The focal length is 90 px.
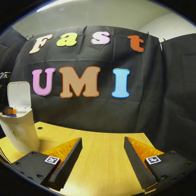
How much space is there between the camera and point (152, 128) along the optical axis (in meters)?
0.841

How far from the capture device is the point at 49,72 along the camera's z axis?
0.750 m

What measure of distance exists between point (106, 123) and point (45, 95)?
68.9 centimetres

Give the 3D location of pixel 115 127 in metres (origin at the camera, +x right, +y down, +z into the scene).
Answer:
(0.180, 0.330, 0.844)

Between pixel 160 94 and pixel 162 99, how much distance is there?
2.67 inches

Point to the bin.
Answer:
(21, 133)

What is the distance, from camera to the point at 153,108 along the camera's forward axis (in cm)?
81.9

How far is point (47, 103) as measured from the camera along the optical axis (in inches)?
31.66

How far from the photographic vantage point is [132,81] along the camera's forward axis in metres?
0.792

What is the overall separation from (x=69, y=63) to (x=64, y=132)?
736 millimetres

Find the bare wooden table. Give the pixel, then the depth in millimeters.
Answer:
(103, 163), 363 millimeters

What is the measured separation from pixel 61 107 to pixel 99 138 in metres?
0.483

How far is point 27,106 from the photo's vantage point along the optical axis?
46.0cm

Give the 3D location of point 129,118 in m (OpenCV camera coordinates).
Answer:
(0.310, 0.225, 0.830)

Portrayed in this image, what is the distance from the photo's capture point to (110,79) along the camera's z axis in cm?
78.7

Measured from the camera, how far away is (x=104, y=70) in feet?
2.537
